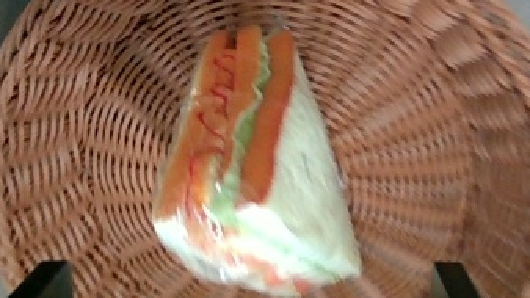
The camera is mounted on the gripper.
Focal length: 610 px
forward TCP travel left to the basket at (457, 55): 15 cm
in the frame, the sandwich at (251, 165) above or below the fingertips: above
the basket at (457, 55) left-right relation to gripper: right
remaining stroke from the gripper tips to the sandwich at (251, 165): 6 cm
